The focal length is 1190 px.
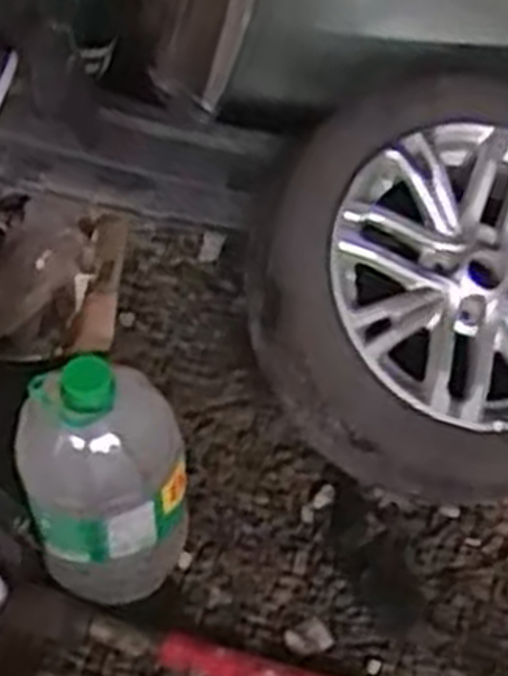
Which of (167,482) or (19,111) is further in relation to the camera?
(19,111)

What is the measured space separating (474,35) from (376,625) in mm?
866

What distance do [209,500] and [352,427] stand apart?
250 mm

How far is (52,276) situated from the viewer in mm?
1624

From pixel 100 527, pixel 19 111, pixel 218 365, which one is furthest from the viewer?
pixel 218 365

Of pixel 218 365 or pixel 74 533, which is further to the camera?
pixel 218 365

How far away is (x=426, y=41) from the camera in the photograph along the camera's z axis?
187.3 cm

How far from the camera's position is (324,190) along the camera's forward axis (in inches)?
58.43

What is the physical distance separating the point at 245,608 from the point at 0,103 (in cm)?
70.5

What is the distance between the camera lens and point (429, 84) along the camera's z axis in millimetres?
1630

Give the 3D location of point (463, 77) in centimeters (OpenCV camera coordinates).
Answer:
(28.0, -34.9, 160.2)

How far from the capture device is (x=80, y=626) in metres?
1.393

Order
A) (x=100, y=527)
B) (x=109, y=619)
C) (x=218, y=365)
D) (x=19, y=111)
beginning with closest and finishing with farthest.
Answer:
(x=100, y=527) < (x=109, y=619) < (x=19, y=111) < (x=218, y=365)

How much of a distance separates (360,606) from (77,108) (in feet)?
2.418

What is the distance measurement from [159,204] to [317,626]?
599 millimetres

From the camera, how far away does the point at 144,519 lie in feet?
4.284

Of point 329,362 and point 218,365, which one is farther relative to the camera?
point 218,365

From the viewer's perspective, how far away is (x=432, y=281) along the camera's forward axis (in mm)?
1490

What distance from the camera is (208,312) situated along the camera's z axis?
1.738 meters

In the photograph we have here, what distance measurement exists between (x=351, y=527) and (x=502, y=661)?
24.1 centimetres

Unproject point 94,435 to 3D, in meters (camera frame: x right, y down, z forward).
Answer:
(-0.161, 0.098, 1.194)

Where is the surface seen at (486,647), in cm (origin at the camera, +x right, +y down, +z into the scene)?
(28.4, 37.7, 145.4)

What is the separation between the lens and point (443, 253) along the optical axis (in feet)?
4.910
